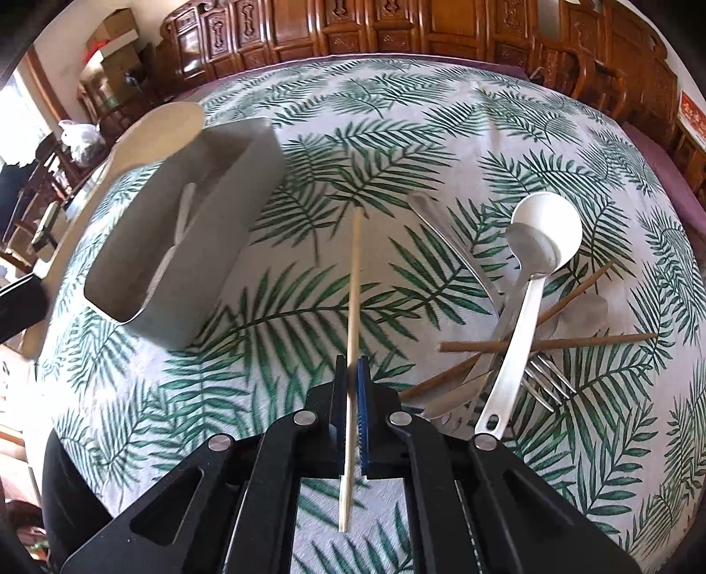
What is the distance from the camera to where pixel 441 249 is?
172 mm

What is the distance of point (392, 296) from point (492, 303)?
0.063 meters

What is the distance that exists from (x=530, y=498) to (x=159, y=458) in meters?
0.209

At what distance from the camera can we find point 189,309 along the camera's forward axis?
0.153 metres

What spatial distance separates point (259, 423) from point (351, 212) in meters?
0.157

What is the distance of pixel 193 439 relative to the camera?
136 millimetres

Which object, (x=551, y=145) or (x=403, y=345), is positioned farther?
(x=551, y=145)

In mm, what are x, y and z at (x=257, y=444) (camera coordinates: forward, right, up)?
(70, -29, -44)

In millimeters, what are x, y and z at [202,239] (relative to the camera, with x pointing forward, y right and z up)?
(153, -95, 37)

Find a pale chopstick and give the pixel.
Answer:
[353, 287]

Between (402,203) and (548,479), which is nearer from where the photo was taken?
(548,479)

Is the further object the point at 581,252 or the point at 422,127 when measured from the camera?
the point at 422,127

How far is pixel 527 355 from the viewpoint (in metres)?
0.111

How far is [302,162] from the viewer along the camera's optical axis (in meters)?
0.237

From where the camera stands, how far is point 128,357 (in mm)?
169

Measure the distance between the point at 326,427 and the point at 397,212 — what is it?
0.522ft

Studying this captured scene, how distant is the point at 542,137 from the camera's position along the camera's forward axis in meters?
0.228

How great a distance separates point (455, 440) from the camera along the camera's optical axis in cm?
7.1
